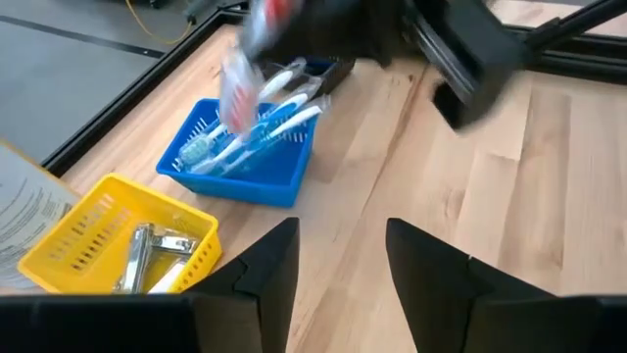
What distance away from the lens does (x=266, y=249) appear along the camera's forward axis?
81 mm

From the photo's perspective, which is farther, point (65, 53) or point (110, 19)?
point (110, 19)

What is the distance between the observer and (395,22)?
0.151 m

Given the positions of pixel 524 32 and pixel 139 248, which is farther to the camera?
pixel 524 32

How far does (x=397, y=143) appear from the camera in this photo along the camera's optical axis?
0.386 metres

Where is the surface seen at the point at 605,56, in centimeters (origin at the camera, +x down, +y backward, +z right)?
(-16.3, -41.7, 38.4)

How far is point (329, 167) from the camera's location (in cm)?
37.7

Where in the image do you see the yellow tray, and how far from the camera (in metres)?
(86, 233), 0.324 metres

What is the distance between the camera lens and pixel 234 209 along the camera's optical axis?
0.358 metres

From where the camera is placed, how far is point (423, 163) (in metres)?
0.365

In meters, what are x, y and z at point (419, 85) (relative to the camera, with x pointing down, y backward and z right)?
(-0.130, -0.441, 0.144)

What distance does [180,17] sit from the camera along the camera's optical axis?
2.424 m

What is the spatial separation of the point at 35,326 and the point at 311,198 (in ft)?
1.051

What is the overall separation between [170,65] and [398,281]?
0.557 metres

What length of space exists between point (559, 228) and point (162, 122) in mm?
502

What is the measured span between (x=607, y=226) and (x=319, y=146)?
302 mm

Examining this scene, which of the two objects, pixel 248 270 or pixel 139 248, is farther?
pixel 139 248

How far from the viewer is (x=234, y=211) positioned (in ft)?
1.168
